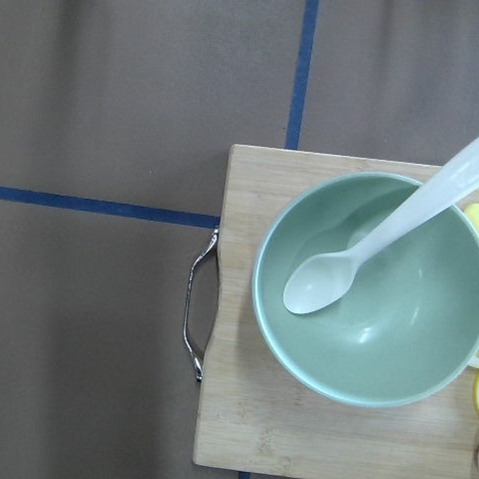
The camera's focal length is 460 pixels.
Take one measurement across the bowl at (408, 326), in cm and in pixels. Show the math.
Physical span ≈ 13.4 cm
Opposite edges: (272, 224), (472, 356)
Span in the image = sqrt((472 - 272)^2 + (356 - 224)^2) = 240 px
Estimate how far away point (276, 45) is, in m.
0.359
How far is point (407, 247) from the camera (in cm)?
30.2
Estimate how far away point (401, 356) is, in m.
0.289
